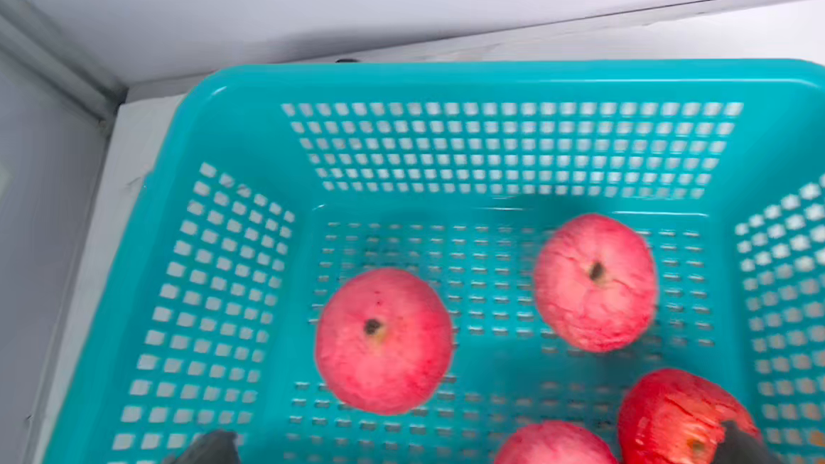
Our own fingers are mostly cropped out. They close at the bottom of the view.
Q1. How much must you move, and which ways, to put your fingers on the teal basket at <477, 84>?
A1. It needs 3 millimeters to the left, 20 millimeters up and 184 millimeters forward.

